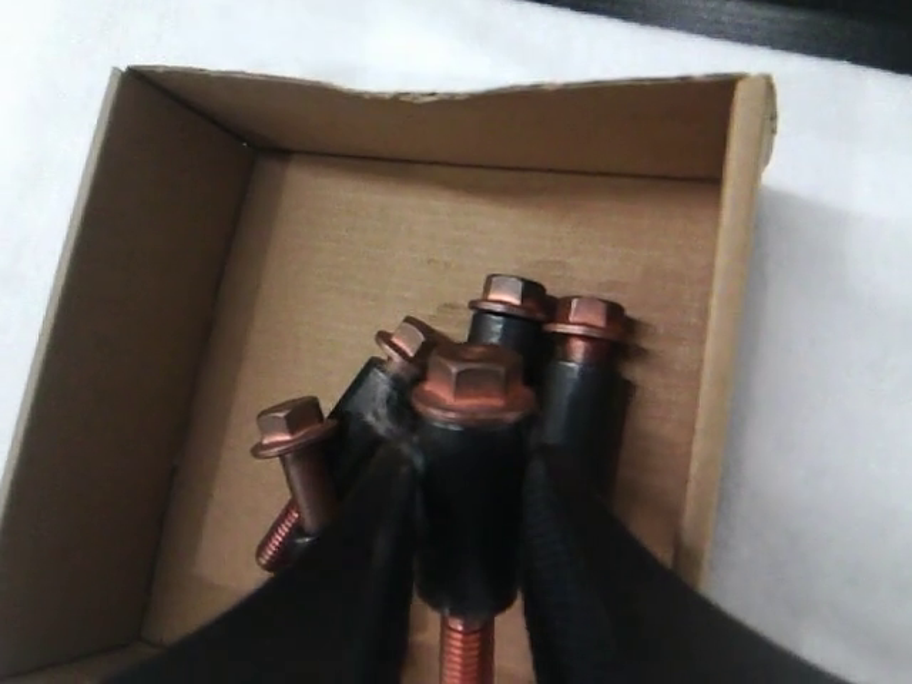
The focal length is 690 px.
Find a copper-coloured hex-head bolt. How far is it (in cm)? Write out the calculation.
Position in the image: (510, 295)
Endpoints: (483, 290), (547, 302)
Span in the image = sqrt((547 - 483)**2 + (302 - 290)**2) = 65 px
Physical span ~ 1.6 cm
Depth = focal length * physical span / span in the image = 690 * 1.6 / 65 = 17.0 cm
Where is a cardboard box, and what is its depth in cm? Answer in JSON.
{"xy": [264, 220], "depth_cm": 21.0}
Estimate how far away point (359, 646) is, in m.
0.07
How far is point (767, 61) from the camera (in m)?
0.17
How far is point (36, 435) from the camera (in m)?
0.16
